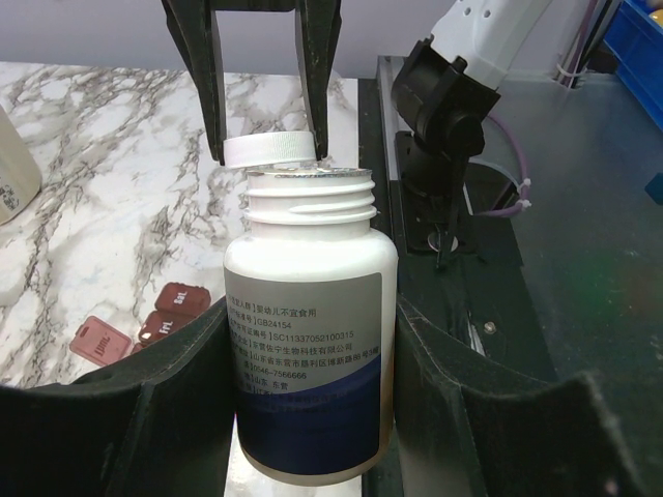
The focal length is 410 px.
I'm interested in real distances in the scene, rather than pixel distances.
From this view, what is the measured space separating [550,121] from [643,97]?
0.161 metres

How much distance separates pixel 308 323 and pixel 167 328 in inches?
10.03

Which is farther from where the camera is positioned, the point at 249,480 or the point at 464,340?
the point at 464,340

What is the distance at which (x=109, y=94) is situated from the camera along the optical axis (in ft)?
1.866

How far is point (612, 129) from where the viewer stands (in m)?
0.554

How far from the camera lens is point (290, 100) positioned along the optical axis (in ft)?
1.885

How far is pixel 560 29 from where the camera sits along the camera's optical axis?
1.966ft

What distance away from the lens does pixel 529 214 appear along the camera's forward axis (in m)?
0.444

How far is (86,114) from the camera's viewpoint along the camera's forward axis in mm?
537

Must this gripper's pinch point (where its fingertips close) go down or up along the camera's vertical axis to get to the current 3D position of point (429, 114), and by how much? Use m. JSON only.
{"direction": "up", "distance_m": 0.138}

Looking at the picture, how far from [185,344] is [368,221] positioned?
5.5cm

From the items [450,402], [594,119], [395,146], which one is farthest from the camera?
[594,119]

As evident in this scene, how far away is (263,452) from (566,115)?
631 mm

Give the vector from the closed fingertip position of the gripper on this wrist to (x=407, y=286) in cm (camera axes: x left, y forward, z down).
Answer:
(-7.5, 23.2, 1.2)

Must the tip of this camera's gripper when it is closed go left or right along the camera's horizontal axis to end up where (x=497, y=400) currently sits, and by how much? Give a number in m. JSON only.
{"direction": "right", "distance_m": 0.026}

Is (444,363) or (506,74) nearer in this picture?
(444,363)

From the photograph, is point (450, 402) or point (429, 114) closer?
point (450, 402)

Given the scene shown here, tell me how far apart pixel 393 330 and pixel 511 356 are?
26.3cm

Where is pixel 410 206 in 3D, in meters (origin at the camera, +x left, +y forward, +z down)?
(-0.082, 0.436, -0.050)

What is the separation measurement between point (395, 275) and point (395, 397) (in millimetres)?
40

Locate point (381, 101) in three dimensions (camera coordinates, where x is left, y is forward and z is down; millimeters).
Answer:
(-69, 586, -219)

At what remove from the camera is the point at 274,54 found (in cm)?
64.7

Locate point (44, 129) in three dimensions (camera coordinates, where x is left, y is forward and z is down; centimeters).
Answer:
(37.0, 51.2, -15.8)

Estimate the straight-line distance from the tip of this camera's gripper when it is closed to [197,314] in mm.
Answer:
208

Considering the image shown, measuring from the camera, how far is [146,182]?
0.455 m

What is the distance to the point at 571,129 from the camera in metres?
0.550

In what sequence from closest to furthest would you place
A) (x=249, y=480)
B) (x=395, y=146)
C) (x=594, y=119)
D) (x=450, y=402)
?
1. (x=450, y=402)
2. (x=249, y=480)
3. (x=395, y=146)
4. (x=594, y=119)
